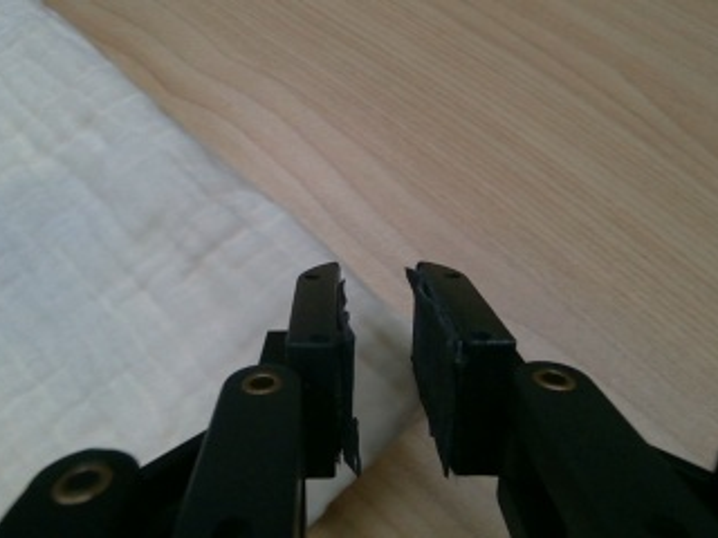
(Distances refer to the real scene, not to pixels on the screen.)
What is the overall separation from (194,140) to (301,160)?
3.9cm

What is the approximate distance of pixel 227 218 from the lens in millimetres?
153

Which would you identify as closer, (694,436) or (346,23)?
(694,436)

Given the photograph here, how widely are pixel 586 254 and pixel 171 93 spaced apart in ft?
0.506

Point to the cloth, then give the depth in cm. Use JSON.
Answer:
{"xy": [30, 279], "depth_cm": 14.1}

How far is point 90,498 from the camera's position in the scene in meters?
0.052

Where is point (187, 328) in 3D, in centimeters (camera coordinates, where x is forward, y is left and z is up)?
(13.6, 4.9, -1.7)

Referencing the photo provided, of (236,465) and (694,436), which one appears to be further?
(694,436)

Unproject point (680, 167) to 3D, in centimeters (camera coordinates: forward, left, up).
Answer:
(16.7, -10.7, 3.4)

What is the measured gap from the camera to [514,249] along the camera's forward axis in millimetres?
150

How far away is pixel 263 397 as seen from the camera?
65 mm

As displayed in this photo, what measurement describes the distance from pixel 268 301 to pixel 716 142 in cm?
16.1

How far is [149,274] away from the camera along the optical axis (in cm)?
14.3

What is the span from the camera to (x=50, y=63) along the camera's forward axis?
7.30 inches

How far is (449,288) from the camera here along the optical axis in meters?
0.089

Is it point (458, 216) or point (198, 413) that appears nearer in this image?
point (198, 413)

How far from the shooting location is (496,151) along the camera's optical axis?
16.8cm

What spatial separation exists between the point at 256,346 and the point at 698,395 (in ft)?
0.387
